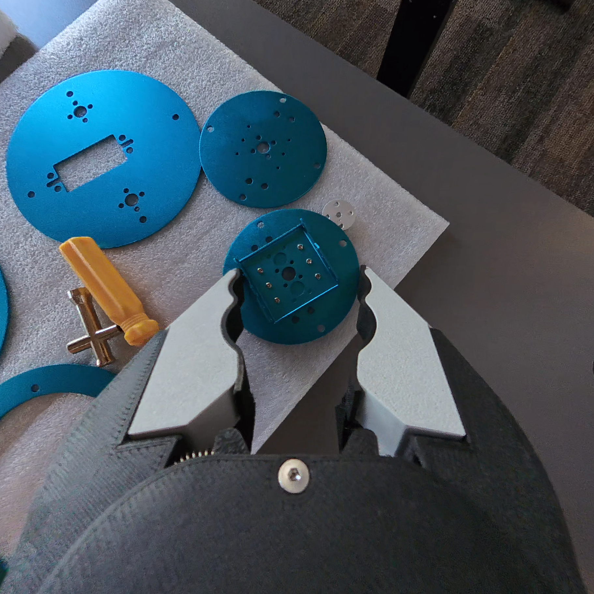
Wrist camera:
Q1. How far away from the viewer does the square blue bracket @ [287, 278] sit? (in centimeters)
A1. Roughly 15.0 cm.

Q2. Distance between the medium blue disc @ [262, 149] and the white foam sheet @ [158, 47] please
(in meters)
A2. About 0.104 m.

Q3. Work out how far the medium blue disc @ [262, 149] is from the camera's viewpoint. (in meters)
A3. Close to 0.166 m.

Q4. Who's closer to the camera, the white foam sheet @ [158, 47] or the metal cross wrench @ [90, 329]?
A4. Looks like the metal cross wrench.

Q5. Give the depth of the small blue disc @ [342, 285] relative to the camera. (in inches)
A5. The small blue disc @ [342, 285] sits about 5.8 in away.

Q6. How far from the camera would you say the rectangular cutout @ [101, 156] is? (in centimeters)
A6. Depth: 16.7 cm.

